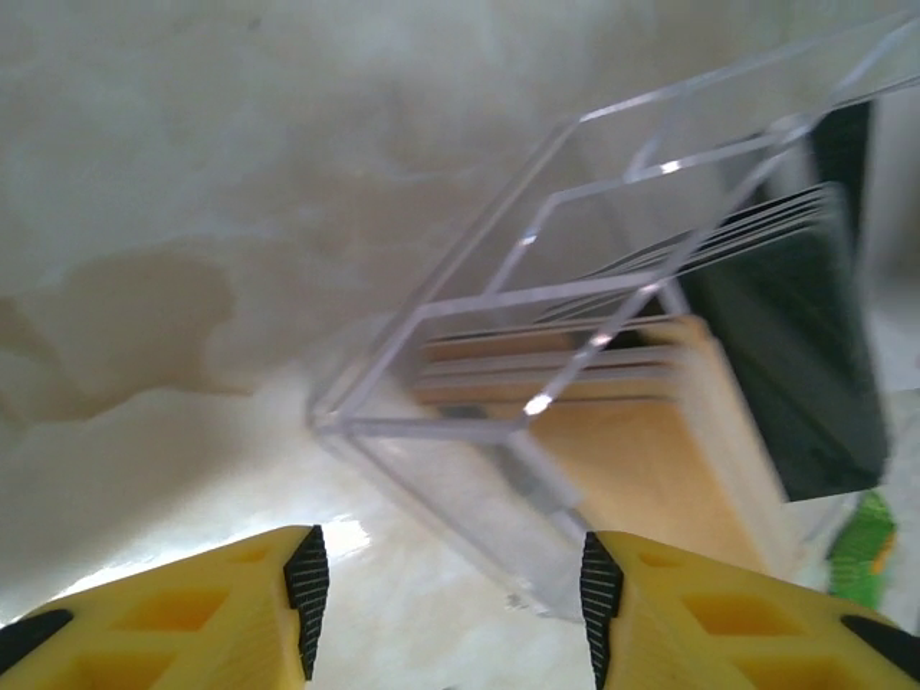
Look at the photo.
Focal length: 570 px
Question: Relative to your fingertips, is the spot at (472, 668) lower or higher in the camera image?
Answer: Lower

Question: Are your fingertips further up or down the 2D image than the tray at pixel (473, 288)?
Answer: Down

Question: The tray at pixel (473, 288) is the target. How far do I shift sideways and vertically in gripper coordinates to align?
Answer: Right 0.4 centimeters, up 2.7 centimeters

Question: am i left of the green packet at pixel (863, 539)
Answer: Yes

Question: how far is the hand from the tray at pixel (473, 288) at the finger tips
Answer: 6.2 centimeters

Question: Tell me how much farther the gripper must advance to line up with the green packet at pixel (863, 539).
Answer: 16.5 centimeters

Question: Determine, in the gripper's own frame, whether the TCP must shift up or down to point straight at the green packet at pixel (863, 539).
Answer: Down

